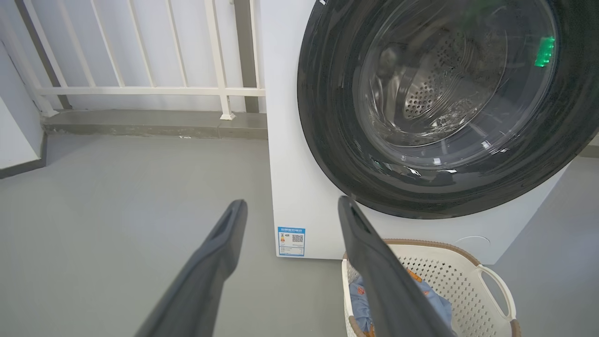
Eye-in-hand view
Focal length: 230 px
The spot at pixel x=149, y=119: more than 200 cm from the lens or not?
No.
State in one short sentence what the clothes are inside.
The clothes are inside a white laundry basket.
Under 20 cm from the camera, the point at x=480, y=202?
No.
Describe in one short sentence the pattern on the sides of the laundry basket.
The sides of the basket are dotted with many small holes.
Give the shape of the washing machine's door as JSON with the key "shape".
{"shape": "round"}
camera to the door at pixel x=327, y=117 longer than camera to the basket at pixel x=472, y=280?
No.
